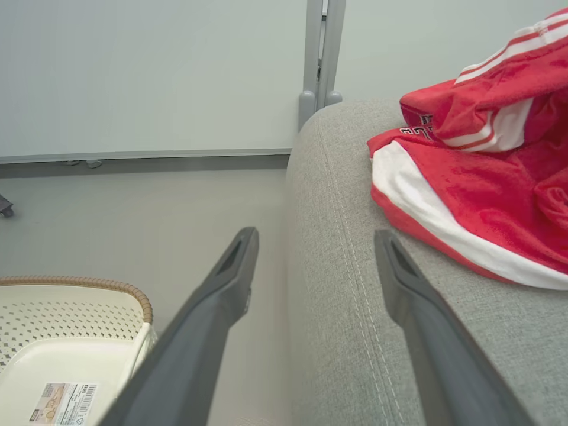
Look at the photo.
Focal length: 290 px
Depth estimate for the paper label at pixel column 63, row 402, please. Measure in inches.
The paper label at pixel column 63, row 402 is at a depth of 17.0 in.
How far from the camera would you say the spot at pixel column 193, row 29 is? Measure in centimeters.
From the lens, the spot at pixel column 193, row 29 is about 59.7 cm away.
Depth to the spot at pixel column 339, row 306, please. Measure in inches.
From where the picture was taken, the spot at pixel column 339, row 306 is about 8.4 in away.
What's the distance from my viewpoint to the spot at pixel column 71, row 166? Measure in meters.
The range from the camera to the spot at pixel column 71, row 166 is 0.858 m.
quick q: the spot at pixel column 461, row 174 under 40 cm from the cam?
yes
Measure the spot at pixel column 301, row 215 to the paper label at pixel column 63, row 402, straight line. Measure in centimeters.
The distance separating the spot at pixel column 301, row 215 and the paper label at pixel column 63, row 402 is roughly 45.2 cm.
